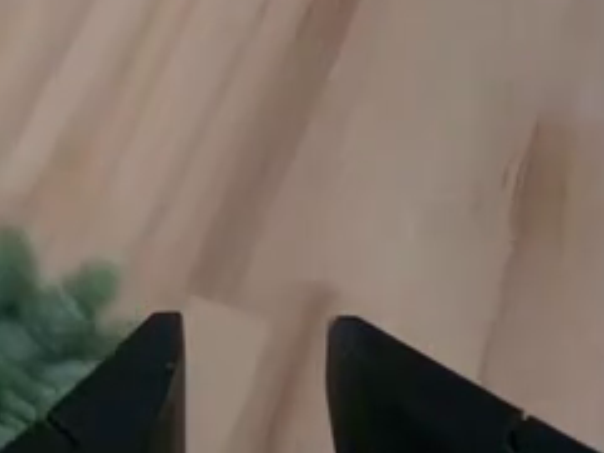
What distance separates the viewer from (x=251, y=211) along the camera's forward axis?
40.5 centimetres

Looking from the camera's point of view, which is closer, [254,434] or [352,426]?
[352,426]

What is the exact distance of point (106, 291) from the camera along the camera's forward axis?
276mm

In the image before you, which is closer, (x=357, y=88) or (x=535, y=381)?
(x=535, y=381)

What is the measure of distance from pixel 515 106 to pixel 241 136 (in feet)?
0.481

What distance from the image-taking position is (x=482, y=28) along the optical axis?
475 millimetres

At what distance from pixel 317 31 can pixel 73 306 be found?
0.259 m

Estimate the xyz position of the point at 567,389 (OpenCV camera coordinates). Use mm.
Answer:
(115, 72, 378)

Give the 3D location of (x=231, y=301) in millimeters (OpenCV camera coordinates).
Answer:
(-34, 35, 381)

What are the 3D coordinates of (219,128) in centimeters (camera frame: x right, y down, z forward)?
(-4.5, -5.1, 42.6)

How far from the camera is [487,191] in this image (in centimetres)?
42.4

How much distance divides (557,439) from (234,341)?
0.995 feet

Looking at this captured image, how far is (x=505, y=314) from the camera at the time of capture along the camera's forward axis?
392 mm

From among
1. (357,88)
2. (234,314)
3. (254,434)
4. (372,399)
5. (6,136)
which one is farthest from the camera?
(357,88)

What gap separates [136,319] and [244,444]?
0.248 feet

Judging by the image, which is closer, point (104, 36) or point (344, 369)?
point (344, 369)

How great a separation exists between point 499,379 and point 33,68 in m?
0.287

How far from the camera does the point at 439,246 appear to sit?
406 millimetres

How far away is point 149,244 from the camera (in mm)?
390

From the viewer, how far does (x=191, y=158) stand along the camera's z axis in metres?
0.416

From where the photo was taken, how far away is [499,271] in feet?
1.322

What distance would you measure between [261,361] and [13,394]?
0.514 feet

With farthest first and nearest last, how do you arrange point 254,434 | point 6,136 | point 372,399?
point 6,136, point 254,434, point 372,399
